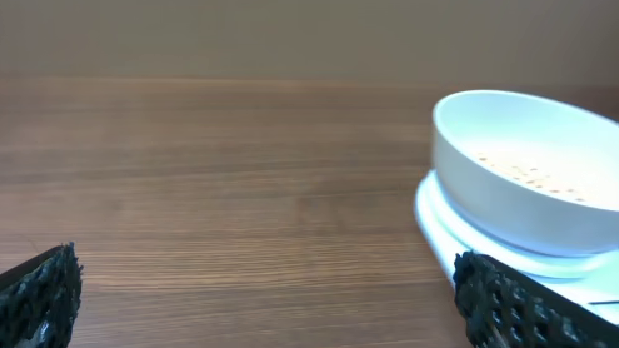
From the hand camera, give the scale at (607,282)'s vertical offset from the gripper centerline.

15.6 cm down

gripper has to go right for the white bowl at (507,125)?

yep

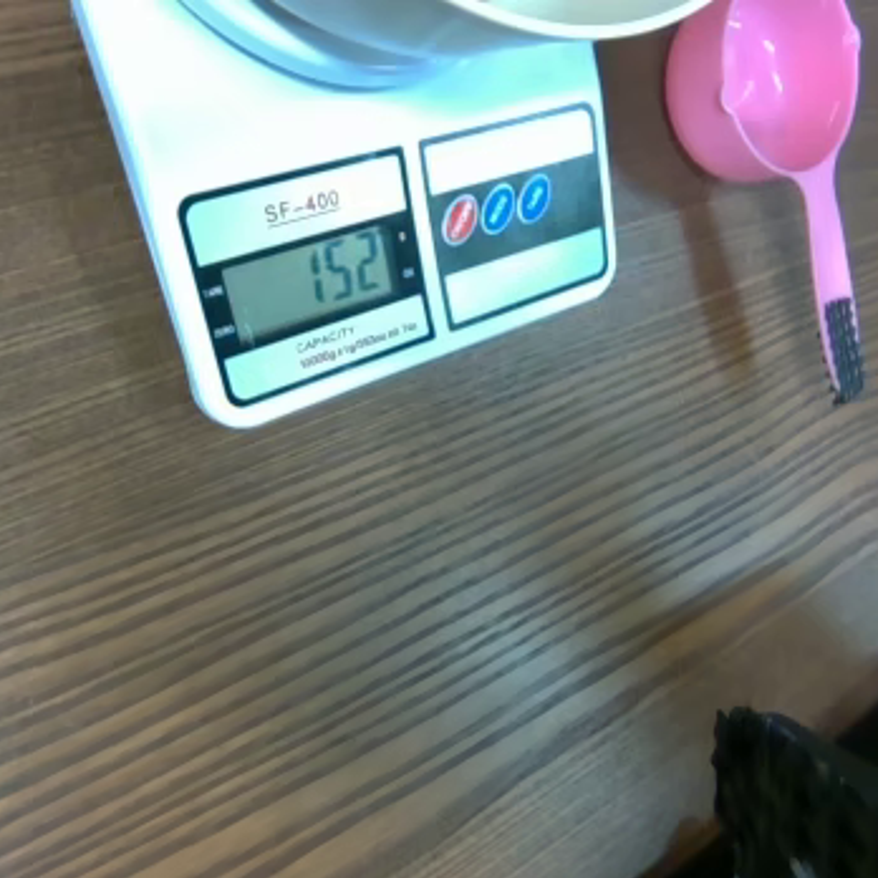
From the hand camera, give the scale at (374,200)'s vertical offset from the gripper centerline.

3.7 cm up

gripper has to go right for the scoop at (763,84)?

yep

